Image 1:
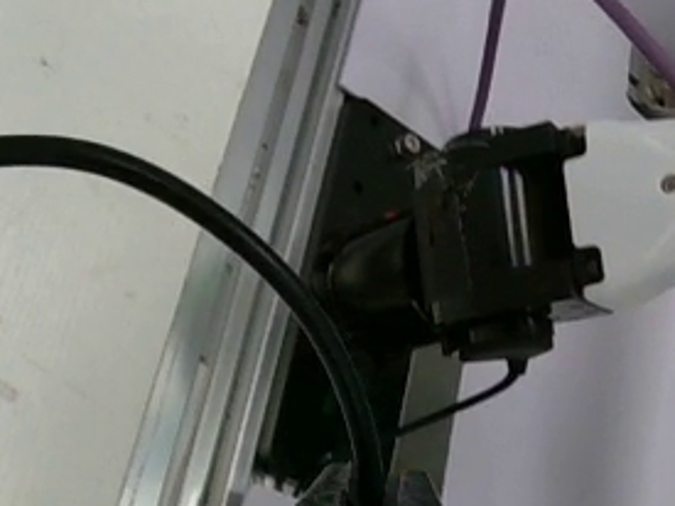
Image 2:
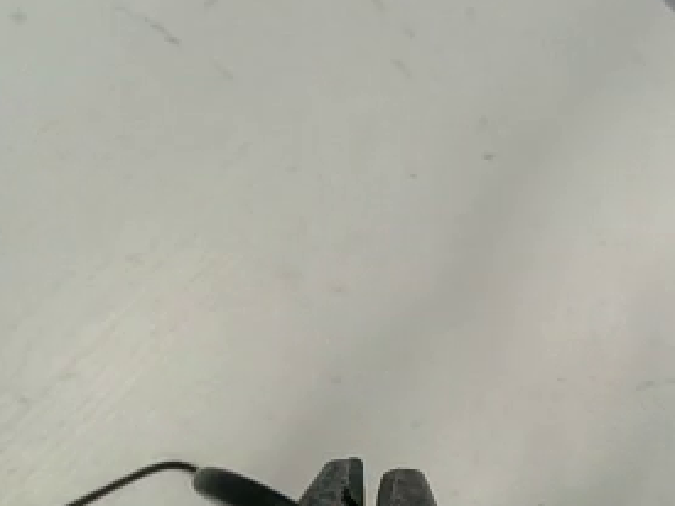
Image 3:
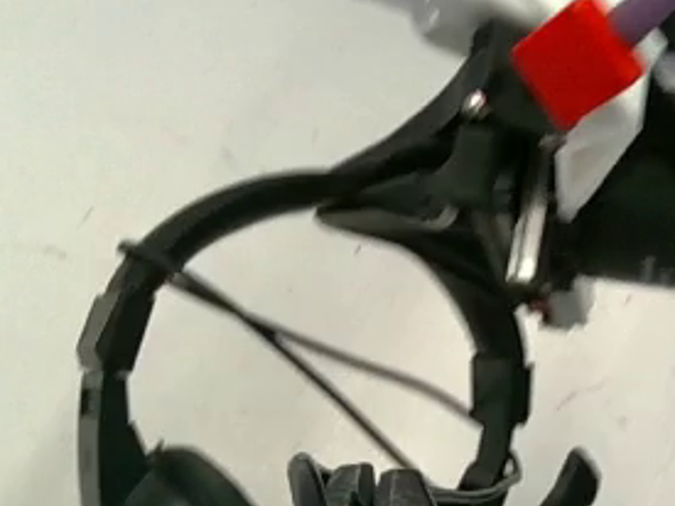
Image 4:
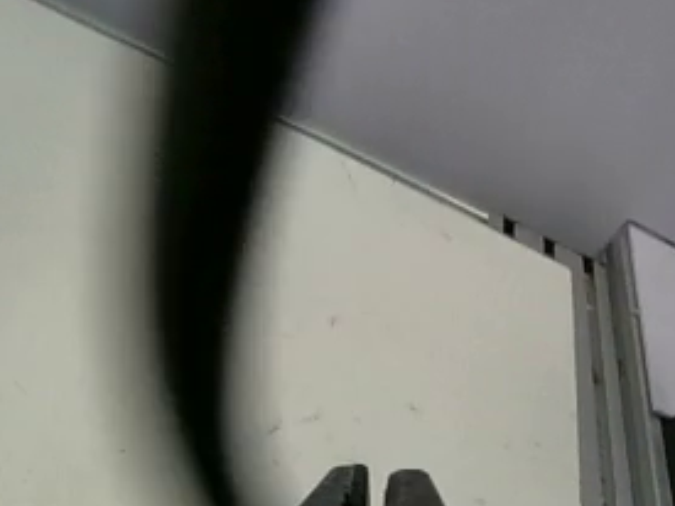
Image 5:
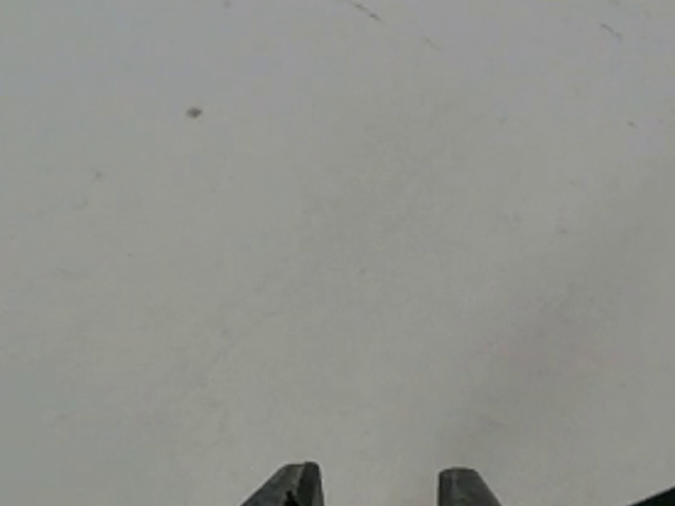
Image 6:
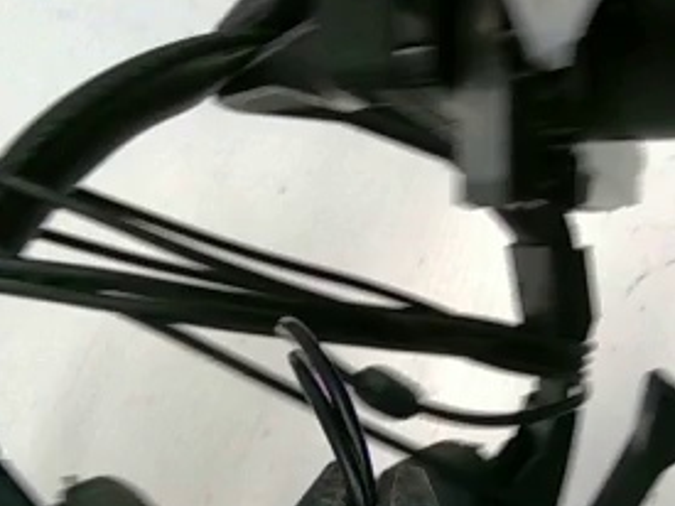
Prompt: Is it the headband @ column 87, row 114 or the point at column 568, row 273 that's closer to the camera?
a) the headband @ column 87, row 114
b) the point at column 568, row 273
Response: a) the headband @ column 87, row 114

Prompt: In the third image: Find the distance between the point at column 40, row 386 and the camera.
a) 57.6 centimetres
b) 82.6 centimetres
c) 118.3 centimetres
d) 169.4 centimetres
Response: a) 57.6 centimetres

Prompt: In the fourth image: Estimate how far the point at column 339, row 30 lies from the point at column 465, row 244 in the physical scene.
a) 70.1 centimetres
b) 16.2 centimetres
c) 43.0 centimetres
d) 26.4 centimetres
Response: b) 16.2 centimetres

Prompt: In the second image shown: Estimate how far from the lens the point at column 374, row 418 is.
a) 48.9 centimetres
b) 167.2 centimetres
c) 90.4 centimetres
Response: a) 48.9 centimetres

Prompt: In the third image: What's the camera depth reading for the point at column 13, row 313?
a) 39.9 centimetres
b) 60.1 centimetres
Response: b) 60.1 centimetres

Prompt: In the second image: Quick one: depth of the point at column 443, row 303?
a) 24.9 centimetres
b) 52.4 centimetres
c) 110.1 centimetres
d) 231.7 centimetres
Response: b) 52.4 centimetres

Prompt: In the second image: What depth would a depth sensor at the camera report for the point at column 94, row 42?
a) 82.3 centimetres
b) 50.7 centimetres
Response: b) 50.7 centimetres

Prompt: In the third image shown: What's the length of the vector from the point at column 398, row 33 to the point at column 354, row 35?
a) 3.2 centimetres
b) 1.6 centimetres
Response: a) 3.2 centimetres

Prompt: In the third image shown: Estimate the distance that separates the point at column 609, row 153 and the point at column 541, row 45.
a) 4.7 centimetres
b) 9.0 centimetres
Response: a) 4.7 centimetres

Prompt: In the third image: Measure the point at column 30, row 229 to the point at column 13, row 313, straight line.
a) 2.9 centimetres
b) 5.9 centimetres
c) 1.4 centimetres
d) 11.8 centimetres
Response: b) 5.9 centimetres

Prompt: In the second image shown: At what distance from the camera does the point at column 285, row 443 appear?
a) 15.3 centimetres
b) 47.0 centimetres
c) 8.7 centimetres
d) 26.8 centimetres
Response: b) 47.0 centimetres

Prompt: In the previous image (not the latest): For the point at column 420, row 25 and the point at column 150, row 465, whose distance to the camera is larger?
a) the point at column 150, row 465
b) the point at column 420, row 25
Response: b) the point at column 420, row 25

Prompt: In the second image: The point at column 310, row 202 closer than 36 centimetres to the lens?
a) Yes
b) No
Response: b) No

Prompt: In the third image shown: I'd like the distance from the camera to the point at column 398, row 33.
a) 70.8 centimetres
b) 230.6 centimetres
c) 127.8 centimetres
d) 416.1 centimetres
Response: a) 70.8 centimetres

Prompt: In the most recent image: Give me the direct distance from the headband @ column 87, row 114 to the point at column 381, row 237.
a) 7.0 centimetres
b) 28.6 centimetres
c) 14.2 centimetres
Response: b) 28.6 centimetres

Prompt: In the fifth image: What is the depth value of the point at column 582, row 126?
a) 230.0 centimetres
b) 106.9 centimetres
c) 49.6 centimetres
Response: c) 49.6 centimetres

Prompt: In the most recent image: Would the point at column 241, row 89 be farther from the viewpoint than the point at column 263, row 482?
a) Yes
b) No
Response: b) No

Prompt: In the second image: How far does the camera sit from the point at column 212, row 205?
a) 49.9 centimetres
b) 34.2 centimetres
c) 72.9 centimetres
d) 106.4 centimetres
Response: a) 49.9 centimetres

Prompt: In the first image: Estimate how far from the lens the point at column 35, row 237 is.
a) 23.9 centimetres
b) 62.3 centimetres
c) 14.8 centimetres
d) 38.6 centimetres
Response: d) 38.6 centimetres

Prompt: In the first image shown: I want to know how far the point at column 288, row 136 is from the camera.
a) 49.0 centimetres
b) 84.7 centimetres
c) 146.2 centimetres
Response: a) 49.0 centimetres

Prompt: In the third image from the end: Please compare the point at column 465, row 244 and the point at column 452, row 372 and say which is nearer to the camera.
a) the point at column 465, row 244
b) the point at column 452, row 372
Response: b) the point at column 452, row 372

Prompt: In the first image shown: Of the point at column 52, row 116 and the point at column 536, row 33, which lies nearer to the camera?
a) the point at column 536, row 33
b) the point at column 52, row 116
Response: b) the point at column 52, row 116

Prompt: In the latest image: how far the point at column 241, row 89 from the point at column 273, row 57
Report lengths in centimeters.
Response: 1.3 centimetres

